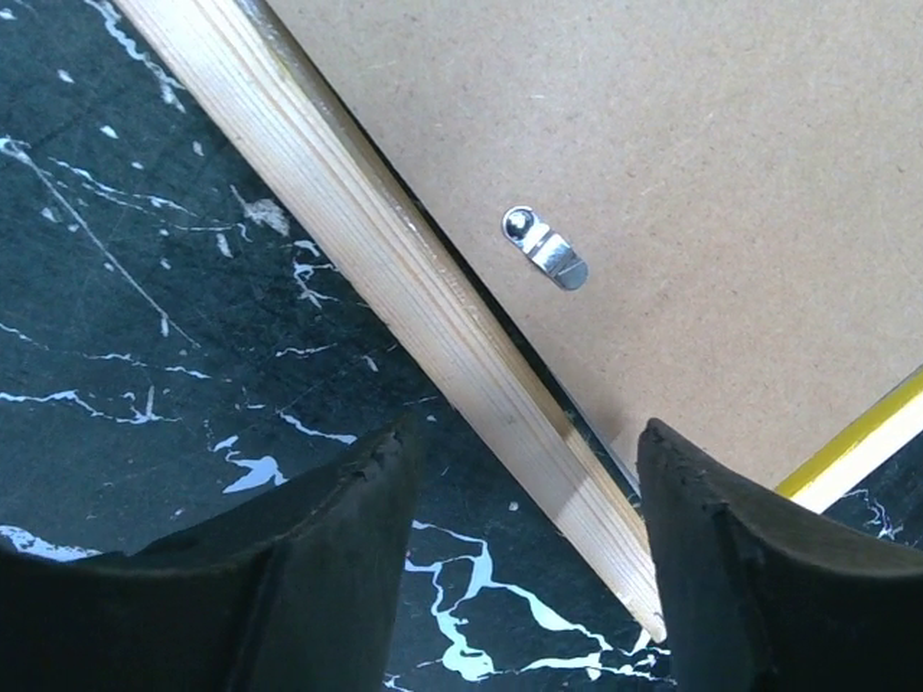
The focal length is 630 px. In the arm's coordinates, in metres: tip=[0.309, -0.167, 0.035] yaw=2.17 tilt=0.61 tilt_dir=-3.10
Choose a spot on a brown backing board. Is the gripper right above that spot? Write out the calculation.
Brown backing board: pixel (786, 157)
Spot straight below the gripper: (523, 423)
Gap right in the picture ≈ 0.069 m
Gap up in the picture ≈ 0.060 m
Picture right, in the arm's axes = (cos(yaw), sin(yaw)) = (cos(2.17), sin(2.17)) = (-0.564, 0.826)
Picture up, in the arm's axes = (-sin(yaw), cos(yaw)) = (-0.826, -0.564)
Move = gap right × picture right + gap up × picture up = 0.069 × (-0.564, 0.826) + 0.060 × (-0.826, -0.564) = (-0.088, 0.023) m
New position = tip + move = (0.309, -0.167) + (-0.088, 0.023) = (0.221, -0.144) m
Distance to move = √((-0.088)² + 0.023²) = 0.091 m
Lined up (within 0.02 m)? 0.091 ≥ 0.02, so no
